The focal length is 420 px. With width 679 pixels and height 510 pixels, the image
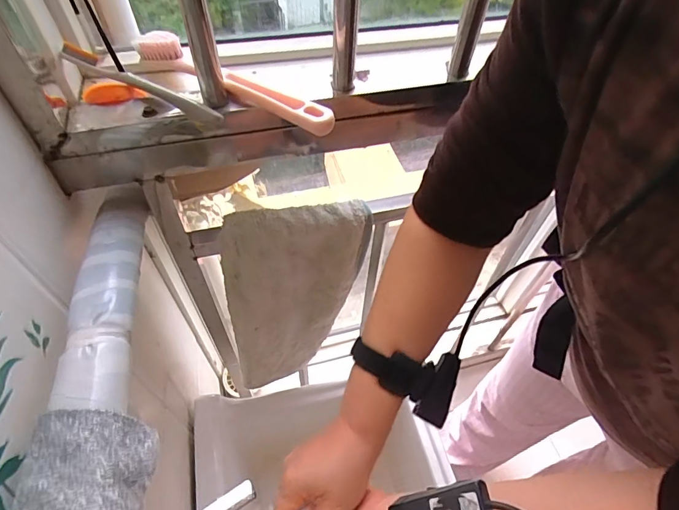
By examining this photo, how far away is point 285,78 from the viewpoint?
19.73 inches

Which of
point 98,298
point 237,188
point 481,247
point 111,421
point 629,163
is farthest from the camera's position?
point 237,188

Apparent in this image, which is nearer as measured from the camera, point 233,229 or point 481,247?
point 481,247

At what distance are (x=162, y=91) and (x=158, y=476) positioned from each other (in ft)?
1.89

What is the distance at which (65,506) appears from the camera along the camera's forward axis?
219 millimetres

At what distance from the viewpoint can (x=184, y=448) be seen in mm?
676

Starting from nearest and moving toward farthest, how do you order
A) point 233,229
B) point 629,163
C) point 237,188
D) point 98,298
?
point 629,163
point 98,298
point 233,229
point 237,188

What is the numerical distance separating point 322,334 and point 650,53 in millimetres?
614

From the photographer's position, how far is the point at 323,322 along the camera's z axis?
71.4 centimetres

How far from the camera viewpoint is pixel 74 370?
0.28m

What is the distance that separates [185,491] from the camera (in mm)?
654

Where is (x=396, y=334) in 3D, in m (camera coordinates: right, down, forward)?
(0.051, 0.071, 0.375)

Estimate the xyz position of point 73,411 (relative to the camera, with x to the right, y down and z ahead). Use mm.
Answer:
(-161, 95, 253)

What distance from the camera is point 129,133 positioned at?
0.39m

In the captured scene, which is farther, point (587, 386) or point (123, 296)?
point (587, 386)

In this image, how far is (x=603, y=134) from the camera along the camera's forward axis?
23.1 cm

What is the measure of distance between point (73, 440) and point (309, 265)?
38.5 centimetres

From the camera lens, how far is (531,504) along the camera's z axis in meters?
0.30

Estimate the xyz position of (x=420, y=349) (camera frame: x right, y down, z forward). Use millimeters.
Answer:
(74, 86, 382)

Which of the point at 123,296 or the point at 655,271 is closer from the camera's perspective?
the point at 655,271

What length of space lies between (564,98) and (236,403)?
27.66 inches

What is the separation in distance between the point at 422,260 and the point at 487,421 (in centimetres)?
64.2

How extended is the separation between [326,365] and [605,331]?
93.2 centimetres
